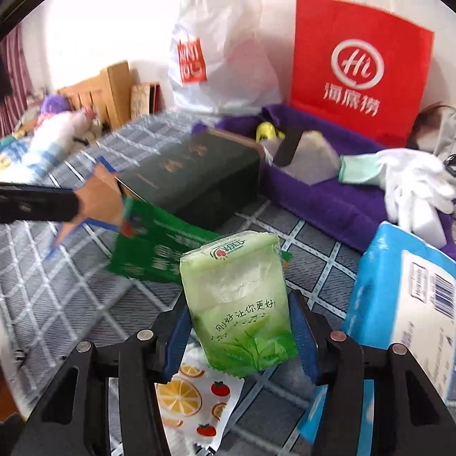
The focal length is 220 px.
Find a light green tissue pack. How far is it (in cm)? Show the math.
Location: (239, 301)
Edge pixels: (190, 314), (287, 295)
Apparent size = sqrt((287 - 190)^2 + (314 - 295)^2) = 99 px
Physical size ≈ 4.8 cm
Depth = focal length * physical size / apparent size = 220 * 4.8 / 99 = 10.7 cm
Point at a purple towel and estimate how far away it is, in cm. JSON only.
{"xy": [328, 196], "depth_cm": 18.4}
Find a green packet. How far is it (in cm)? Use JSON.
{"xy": [153, 245], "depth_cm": 12.6}
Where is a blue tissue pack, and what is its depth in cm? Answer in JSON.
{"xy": [409, 291], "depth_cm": 10.3}
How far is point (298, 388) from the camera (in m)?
0.120
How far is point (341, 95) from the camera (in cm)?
27.2
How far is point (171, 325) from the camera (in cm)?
8.2
